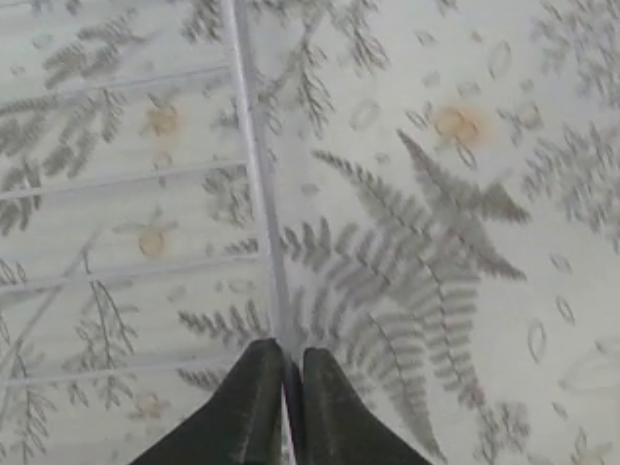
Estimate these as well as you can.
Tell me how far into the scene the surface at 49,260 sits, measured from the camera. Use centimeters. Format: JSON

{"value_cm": 26.6}

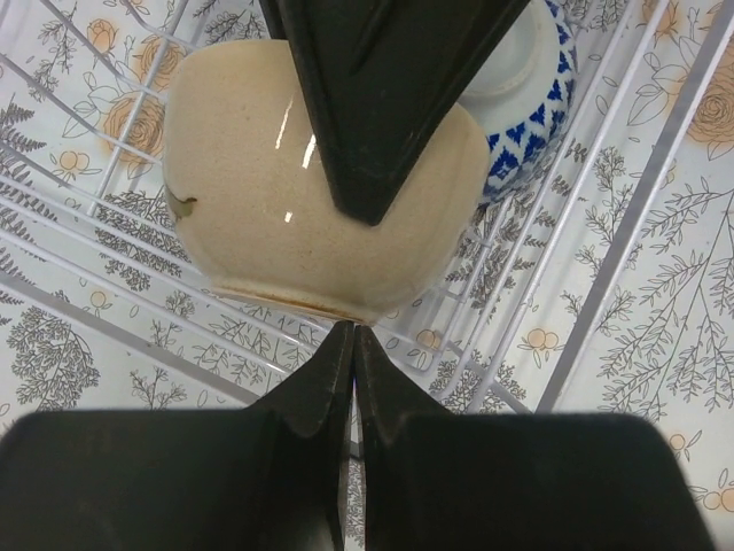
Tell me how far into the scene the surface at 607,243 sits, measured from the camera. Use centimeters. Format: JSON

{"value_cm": 23.9}

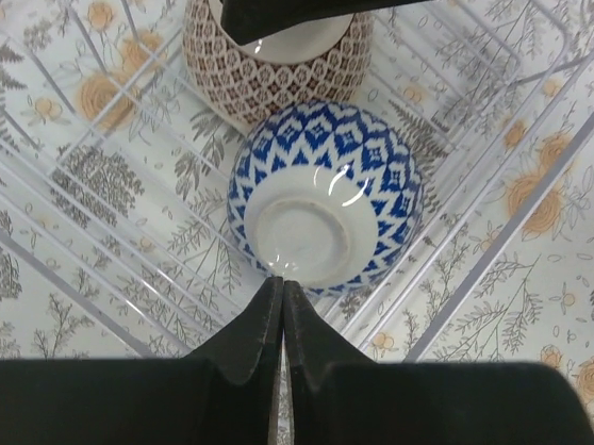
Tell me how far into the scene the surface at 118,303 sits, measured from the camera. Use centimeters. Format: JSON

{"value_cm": 27.8}

